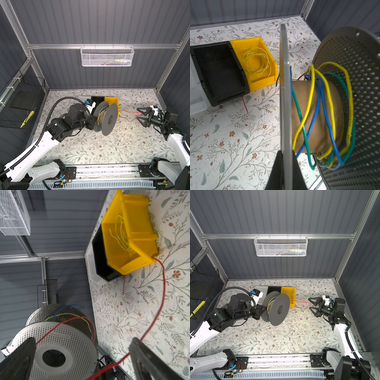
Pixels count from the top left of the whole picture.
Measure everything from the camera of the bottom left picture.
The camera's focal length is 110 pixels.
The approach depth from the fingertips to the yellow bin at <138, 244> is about 17.9 cm.
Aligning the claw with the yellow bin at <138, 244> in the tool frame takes 12.4 cm to the right and 5.3 cm up.
